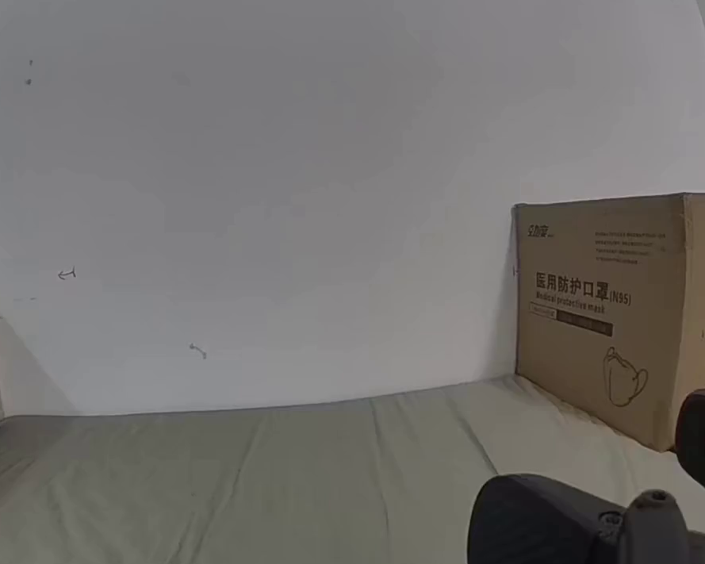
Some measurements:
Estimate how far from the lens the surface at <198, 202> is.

Around 105.3 centimetres

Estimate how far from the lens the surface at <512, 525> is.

Around 8.0 centimetres

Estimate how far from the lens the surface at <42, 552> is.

Around 47.3 centimetres

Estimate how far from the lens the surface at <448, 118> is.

Around 120.0 centimetres

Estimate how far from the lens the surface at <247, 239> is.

Around 109.5 centimetres

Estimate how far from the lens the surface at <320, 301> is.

Around 115.9 centimetres

